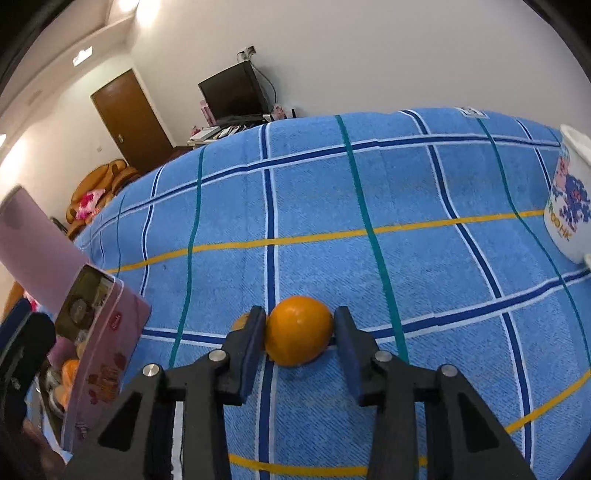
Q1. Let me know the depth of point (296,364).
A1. about 11.2 centimeters

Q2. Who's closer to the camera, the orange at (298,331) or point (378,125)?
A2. the orange at (298,331)

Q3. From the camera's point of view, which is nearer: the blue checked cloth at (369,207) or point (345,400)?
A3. point (345,400)

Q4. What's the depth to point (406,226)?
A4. about 15.9 centimeters

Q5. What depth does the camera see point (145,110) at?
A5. about 269.1 centimeters

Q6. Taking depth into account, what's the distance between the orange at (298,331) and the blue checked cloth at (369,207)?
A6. about 11.8 centimeters

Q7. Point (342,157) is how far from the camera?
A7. about 18.1 centimeters

